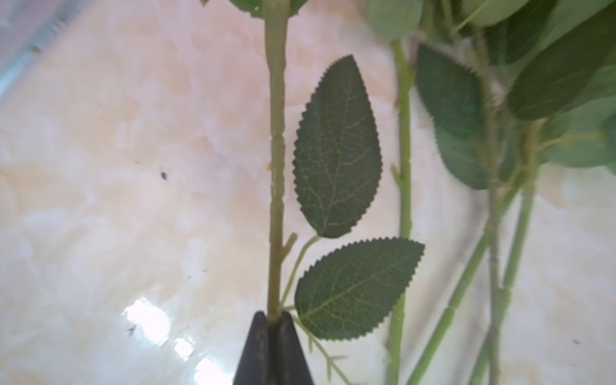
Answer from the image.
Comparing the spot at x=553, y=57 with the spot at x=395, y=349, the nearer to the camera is the spot at x=553, y=57.
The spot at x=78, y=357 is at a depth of 136 mm.
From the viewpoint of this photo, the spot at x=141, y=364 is 142 mm away.
